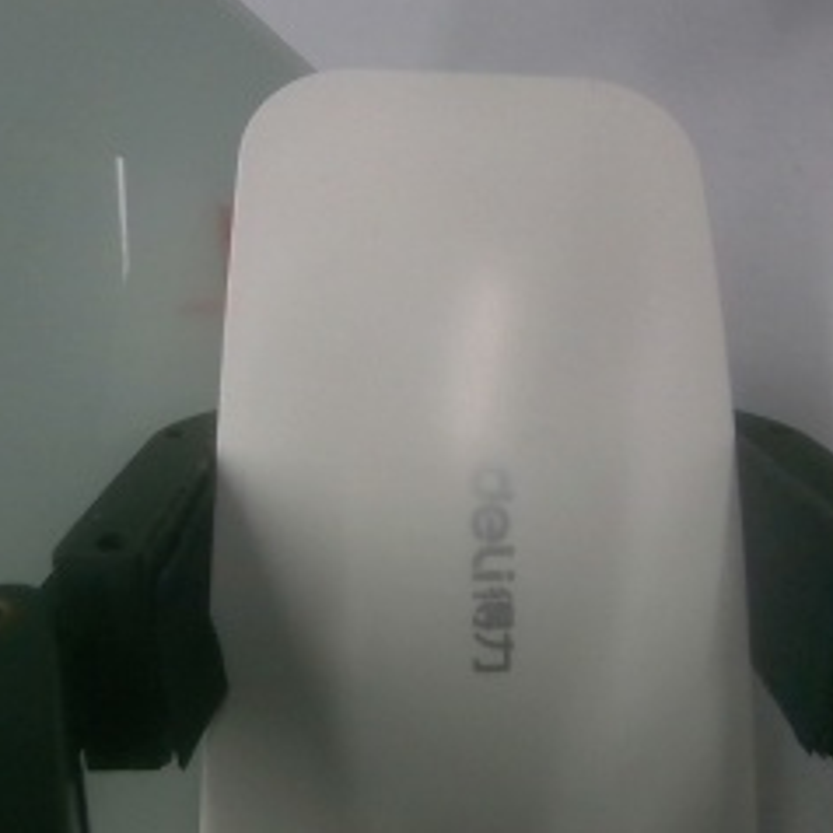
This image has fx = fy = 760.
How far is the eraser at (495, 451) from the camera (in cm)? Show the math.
Real size ≈ 5.5 cm
Edges: (218, 451), (733, 451)
Size in the image = 733 − 218 = 515 px
Distance from the camera = focal length × real size / size in the image = 760 × 5.5 / 515 = 8.1 cm
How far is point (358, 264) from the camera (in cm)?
8.5
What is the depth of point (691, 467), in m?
0.08
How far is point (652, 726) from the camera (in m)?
0.07
